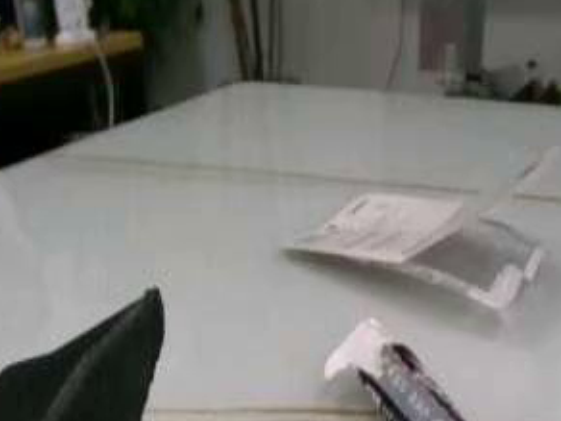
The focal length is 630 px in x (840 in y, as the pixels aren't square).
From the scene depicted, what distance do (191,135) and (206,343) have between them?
43.4 cm

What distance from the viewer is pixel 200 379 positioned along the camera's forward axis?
1.096 ft

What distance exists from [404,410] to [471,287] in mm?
125

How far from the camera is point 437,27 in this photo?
6.259 ft

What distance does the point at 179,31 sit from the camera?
122.15 inches

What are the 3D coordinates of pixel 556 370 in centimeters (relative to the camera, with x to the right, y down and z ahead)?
(14.3, 6.1, 30.4)

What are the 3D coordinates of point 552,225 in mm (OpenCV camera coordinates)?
(210, 8, 462)

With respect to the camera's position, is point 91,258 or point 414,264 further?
point 91,258

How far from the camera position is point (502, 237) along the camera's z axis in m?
0.426

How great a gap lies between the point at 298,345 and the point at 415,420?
4.81 inches

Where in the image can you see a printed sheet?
(410, 231)

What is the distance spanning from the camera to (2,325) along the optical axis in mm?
409

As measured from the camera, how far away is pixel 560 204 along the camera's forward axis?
0.497m

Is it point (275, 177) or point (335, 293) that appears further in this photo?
point (275, 177)

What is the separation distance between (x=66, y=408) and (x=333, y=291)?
0.325 m

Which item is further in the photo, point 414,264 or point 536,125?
point 536,125

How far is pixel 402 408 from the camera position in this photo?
24.9 cm

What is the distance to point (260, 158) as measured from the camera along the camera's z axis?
0.673 m
